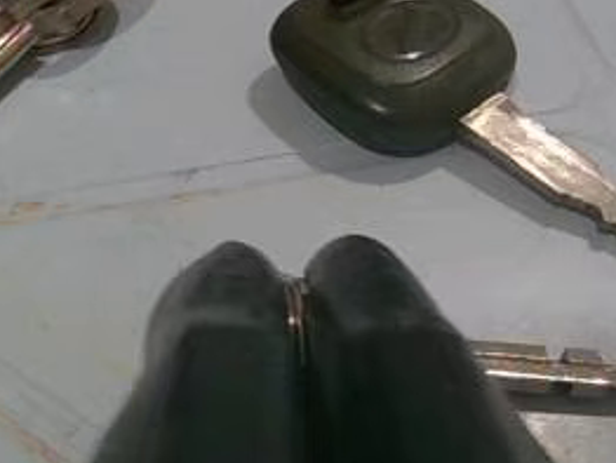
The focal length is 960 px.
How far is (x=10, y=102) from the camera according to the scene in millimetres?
140

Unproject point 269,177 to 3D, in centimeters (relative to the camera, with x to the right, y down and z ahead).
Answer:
(-0.6, -0.8, 13.3)

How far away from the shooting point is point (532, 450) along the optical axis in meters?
0.07

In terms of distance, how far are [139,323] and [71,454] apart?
1.9 cm

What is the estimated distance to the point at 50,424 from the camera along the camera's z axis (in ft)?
0.34

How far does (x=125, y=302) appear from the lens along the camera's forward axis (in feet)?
0.38

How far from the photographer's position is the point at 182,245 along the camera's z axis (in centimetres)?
12.3

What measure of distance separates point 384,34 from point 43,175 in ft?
0.18

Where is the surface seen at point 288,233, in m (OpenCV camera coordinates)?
(-0.003, 0.000, 0.126)

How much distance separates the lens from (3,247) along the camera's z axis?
120 millimetres

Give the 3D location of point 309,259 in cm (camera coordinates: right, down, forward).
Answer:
(0.0, 0.4, 12.4)

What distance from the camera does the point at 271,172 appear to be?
0.438 feet

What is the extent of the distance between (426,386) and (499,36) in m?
0.08

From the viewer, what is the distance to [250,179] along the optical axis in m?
0.13

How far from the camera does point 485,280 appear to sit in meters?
0.12
